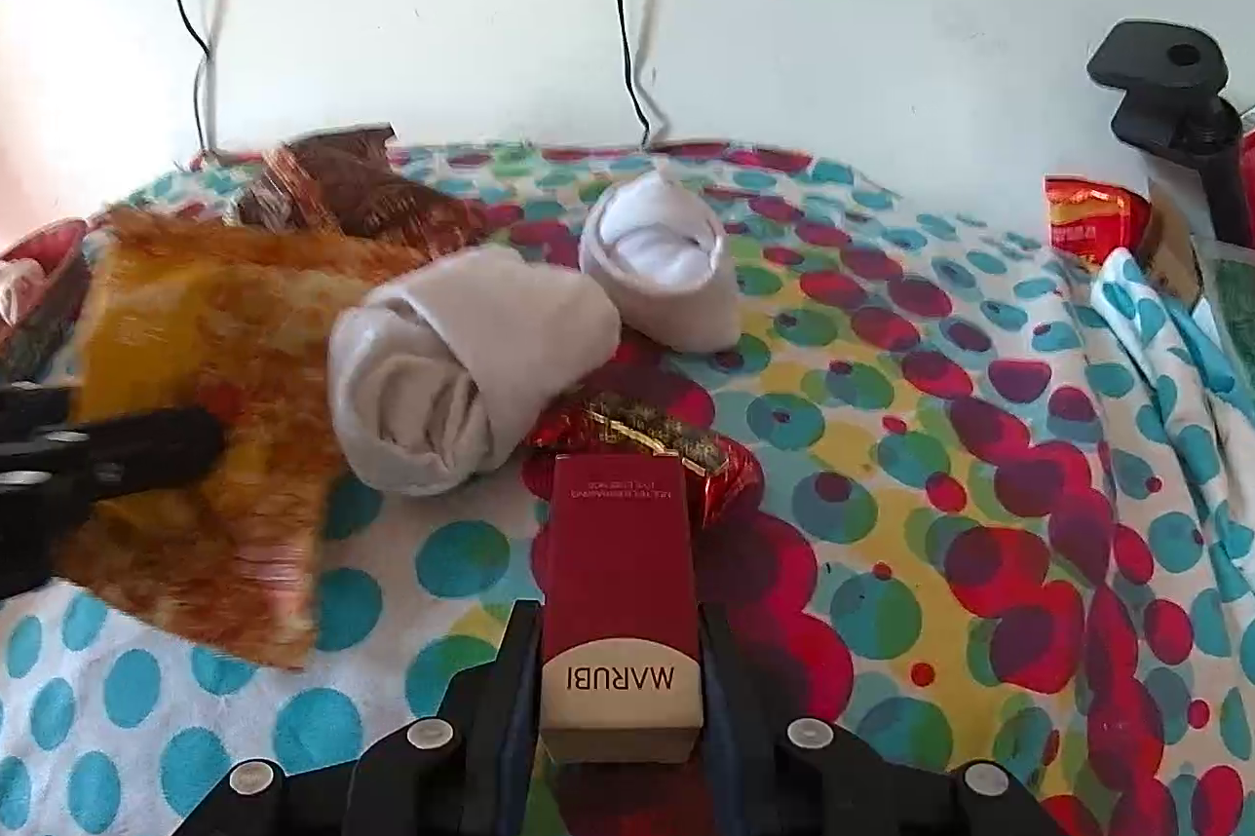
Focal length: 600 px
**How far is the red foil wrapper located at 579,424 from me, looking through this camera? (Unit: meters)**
Approx. 0.157 m

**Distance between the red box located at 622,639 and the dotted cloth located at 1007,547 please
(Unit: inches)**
Approx. 4.7 in

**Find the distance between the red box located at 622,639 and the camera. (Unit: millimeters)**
Approx. 103 mm

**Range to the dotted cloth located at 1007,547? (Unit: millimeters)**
Approx. 145 mm

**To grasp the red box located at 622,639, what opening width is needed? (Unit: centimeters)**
Approx. 2.7 cm

